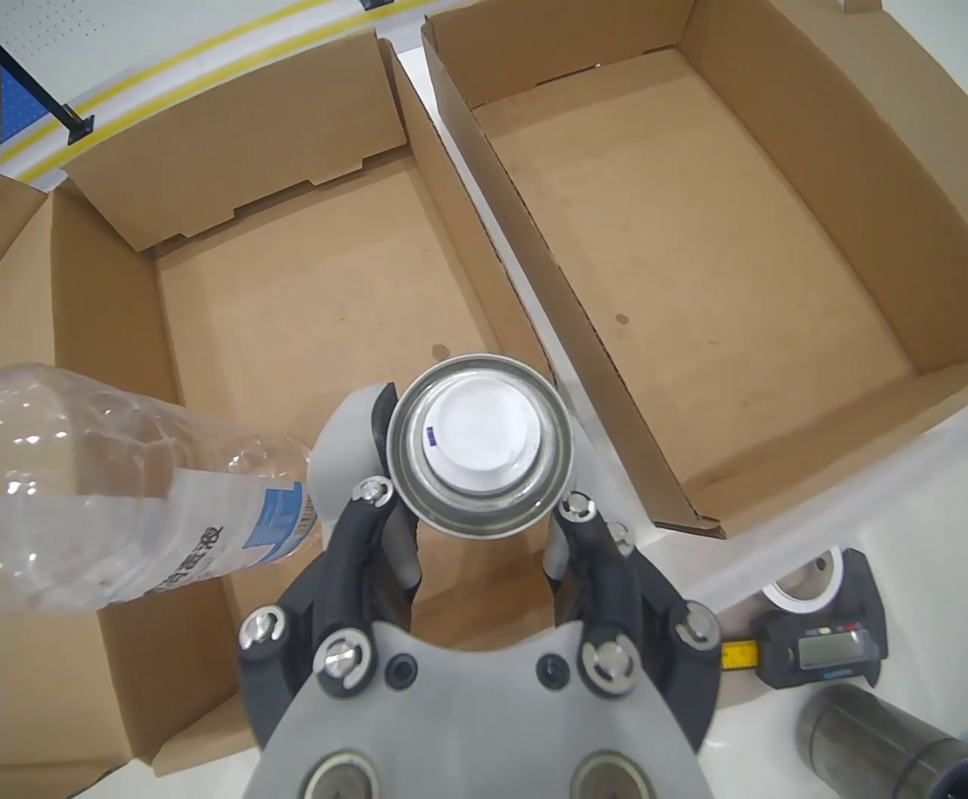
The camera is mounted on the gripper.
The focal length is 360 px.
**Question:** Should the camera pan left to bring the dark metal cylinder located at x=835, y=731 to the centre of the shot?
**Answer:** no

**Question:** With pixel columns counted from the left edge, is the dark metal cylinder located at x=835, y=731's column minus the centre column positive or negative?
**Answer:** positive

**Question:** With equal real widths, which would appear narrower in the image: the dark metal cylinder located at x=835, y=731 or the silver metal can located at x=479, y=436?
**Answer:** the dark metal cylinder

